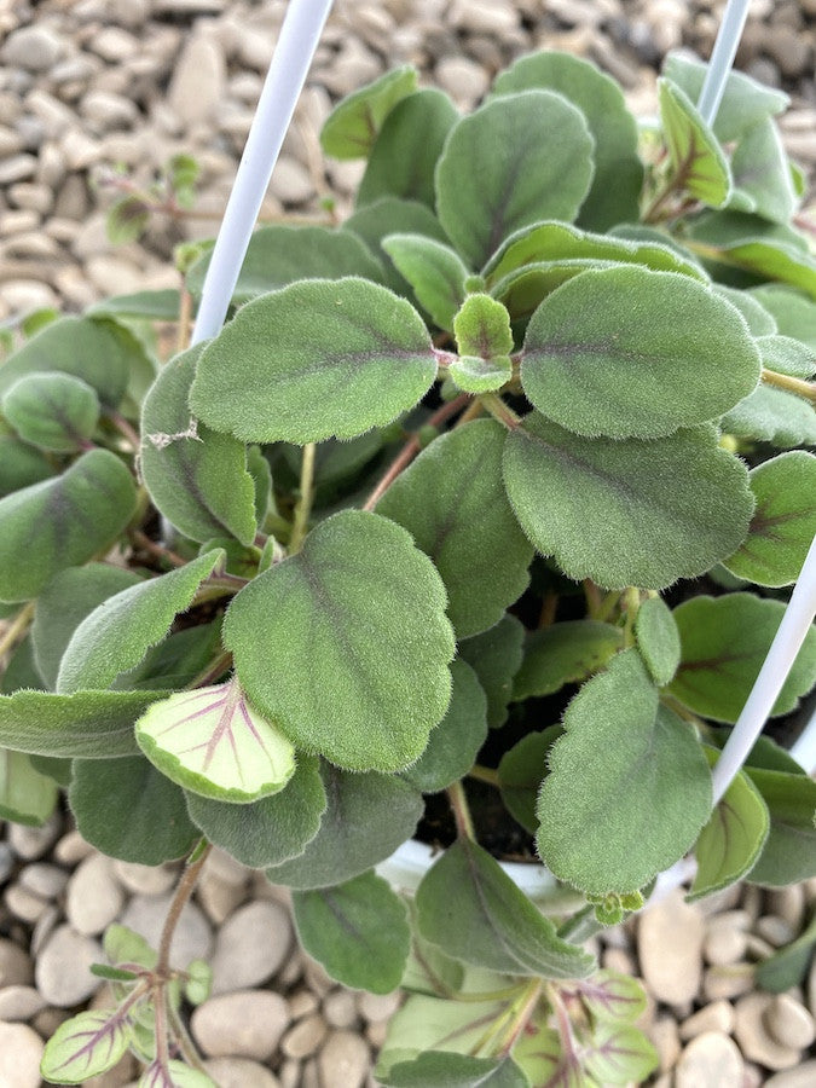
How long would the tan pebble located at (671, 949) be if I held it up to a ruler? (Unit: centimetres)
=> 3.2 centimetres
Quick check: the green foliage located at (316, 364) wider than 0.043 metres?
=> No
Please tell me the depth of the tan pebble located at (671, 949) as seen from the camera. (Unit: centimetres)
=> 45.5 centimetres
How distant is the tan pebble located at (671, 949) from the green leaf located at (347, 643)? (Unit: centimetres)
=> 20.5 centimetres
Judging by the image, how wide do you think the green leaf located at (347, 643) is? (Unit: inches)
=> 1.6 inches
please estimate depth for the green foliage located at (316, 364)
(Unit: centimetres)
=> 31.3 centimetres
